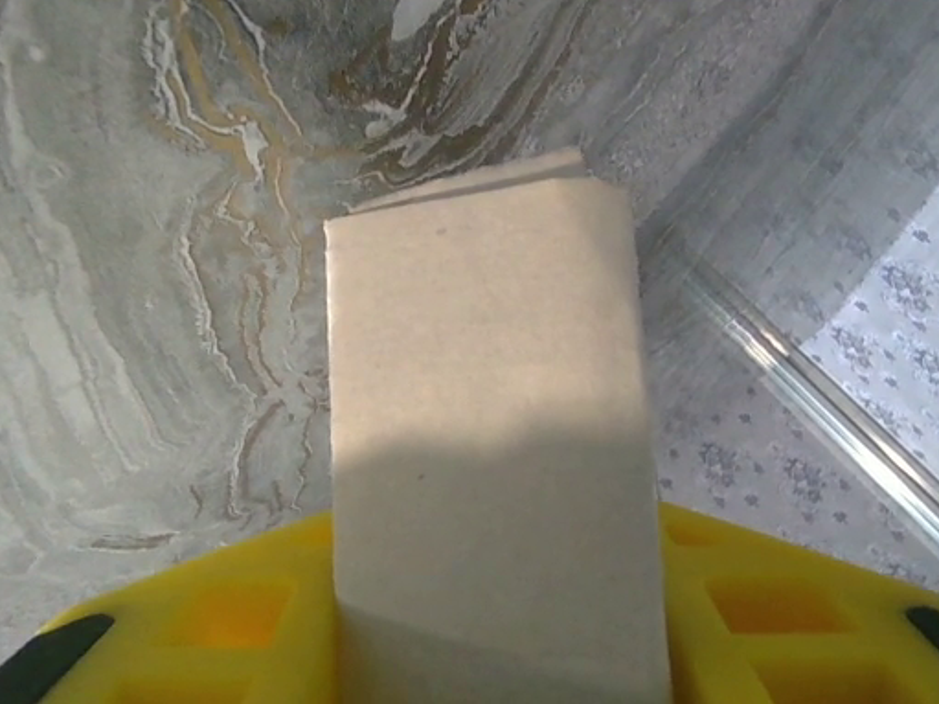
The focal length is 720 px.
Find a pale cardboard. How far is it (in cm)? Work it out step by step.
Pixel: (500, 550)
Endpoints: (334, 445), (649, 426)
Apparent size = √((649 - 334)² + (445 - 426)²) = 316 px
True size ≈ 2.9 cm
Depth = focal length × true size / apparent size = 720 × 2.9 / 316 = 6.6 cm
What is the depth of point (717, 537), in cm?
7.7
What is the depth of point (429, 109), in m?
0.125
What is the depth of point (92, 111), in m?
0.087
